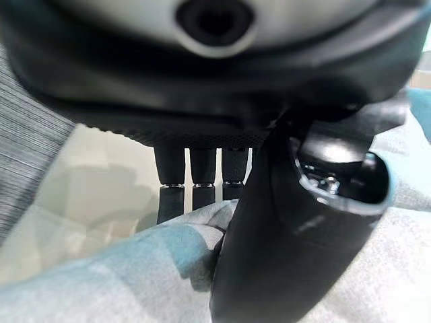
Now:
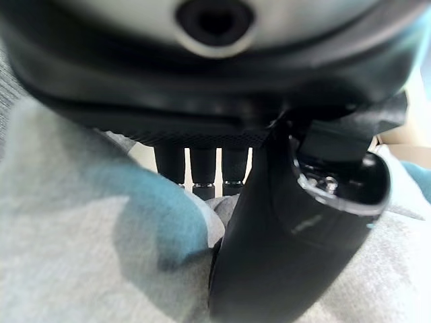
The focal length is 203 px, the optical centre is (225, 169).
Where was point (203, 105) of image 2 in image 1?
on the gripper
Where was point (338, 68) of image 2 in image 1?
on the gripper
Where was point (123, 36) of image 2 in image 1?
on the gripper
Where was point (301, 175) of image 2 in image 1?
on the gripper
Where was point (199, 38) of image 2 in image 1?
on the gripper
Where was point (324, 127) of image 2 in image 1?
on the gripper
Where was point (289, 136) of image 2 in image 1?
on the gripper
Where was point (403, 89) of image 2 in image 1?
on the gripper
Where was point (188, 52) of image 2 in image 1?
on the gripper
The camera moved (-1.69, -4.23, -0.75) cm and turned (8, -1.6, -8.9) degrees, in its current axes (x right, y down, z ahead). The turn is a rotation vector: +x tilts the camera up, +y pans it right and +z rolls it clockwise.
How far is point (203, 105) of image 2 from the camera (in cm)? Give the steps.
In image 1: it moves with the camera, so can't triangulate
Depth ~ 5.6 cm
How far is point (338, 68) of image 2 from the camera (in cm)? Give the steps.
In image 1: it moves with the camera, so can't triangulate
Depth ~ 4.8 cm
